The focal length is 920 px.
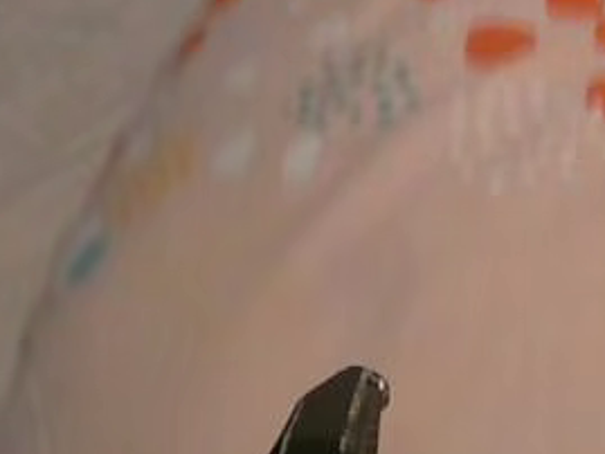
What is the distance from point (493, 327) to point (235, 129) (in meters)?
0.153

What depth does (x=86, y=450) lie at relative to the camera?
1.047 ft

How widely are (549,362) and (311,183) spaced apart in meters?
0.119

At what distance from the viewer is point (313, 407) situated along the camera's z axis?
0.097 metres

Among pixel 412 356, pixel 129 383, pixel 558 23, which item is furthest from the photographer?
pixel 558 23

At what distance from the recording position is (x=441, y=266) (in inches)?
12.00

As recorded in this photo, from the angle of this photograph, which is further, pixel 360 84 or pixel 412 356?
pixel 360 84

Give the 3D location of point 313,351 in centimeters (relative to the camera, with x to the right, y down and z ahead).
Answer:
(0.4, 4.3, 30.1)

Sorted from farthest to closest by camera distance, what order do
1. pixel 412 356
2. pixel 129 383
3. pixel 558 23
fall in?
pixel 558 23, pixel 129 383, pixel 412 356

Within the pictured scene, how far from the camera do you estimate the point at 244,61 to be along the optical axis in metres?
0.421

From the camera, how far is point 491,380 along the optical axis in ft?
0.902

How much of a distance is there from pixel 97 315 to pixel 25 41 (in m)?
0.479

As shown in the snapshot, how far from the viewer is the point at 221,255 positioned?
343mm

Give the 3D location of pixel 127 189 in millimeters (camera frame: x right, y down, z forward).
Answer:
(-75, -15, 406)

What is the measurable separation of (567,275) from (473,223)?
0.039 metres

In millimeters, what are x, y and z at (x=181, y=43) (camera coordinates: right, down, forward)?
(-63, -96, 504)

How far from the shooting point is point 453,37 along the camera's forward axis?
37.7cm

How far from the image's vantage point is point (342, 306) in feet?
1.008

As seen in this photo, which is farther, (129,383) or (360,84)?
(360,84)

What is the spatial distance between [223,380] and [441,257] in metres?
0.085

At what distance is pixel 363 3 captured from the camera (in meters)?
0.413

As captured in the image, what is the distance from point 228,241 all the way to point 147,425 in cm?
7.5
